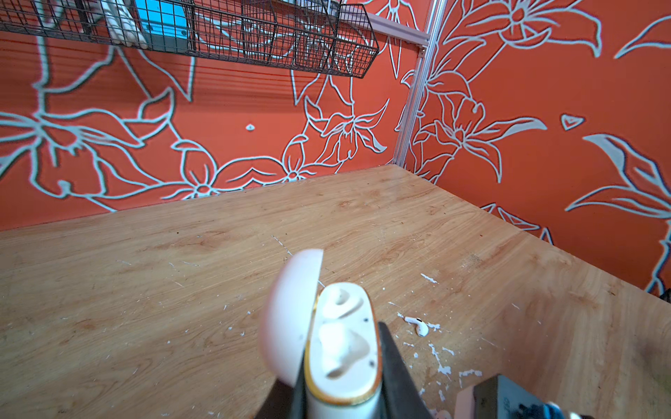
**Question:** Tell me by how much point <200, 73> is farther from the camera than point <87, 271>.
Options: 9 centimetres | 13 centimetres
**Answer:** 13 centimetres

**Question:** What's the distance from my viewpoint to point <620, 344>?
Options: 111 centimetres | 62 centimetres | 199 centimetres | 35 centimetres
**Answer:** 35 centimetres

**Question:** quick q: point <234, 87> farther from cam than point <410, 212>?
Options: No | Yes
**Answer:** No

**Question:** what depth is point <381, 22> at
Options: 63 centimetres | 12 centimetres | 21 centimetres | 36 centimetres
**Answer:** 63 centimetres

